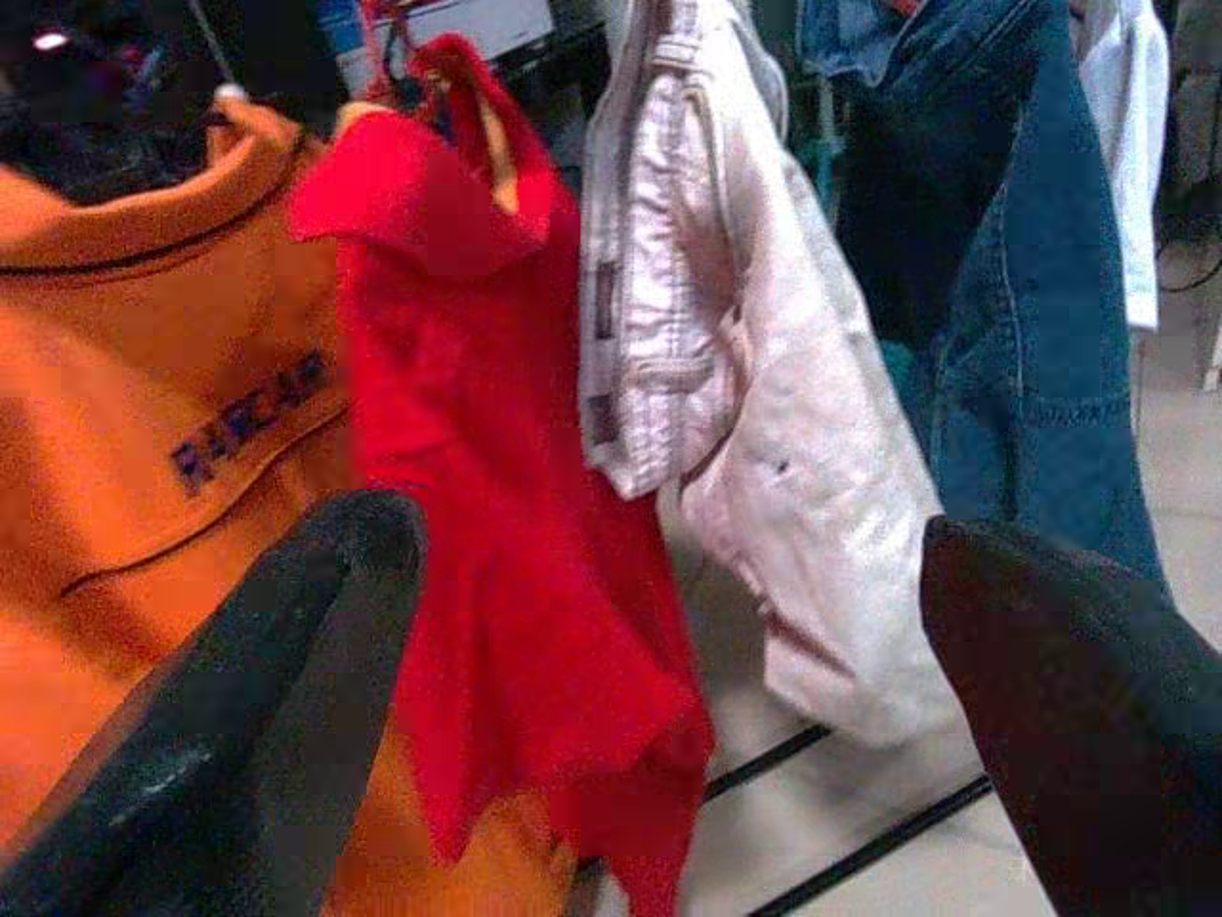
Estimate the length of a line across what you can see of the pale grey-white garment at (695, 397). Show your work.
True size: about 16.9 cm
Edges: (585, 438), (871, 333)
Size in the image = sqrt((871 - 585)^2 + (438 - 333)^2) = 305 px
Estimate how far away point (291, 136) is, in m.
0.38
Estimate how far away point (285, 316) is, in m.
0.40
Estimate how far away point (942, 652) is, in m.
0.10
